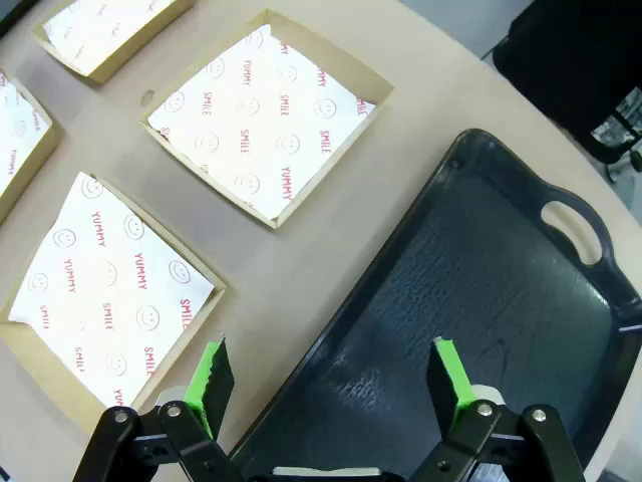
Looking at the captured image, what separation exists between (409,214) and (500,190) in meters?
0.103

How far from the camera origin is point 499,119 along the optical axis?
30.2cm

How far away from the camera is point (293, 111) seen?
270mm

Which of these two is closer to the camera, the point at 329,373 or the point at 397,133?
the point at 329,373

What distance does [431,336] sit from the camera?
0.829 ft

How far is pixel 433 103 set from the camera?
29.4 cm

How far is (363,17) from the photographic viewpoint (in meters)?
0.303

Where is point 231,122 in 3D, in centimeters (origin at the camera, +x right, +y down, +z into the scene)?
(-7.0, -9.8, 26.2)

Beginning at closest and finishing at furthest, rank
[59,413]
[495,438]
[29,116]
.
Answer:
1. [495,438]
2. [59,413]
3. [29,116]

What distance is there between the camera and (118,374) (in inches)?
8.87

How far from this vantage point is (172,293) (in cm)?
24.0

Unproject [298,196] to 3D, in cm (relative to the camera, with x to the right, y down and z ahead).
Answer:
(-1.7, -3.8, 25.5)

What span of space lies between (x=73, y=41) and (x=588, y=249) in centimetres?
54.8

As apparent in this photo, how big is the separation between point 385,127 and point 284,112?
8.3cm

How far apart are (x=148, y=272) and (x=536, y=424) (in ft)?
0.800

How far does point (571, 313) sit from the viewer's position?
0.274 m

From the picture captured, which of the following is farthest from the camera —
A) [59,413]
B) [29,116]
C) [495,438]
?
[29,116]

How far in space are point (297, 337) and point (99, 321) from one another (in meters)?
0.147

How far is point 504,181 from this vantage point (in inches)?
11.01

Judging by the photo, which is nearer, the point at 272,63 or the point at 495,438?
the point at 495,438

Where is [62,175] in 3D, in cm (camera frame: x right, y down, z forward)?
(-21.3, -6.1, 24.1)

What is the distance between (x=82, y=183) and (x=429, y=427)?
0.303 m

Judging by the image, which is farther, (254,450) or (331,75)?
(331,75)
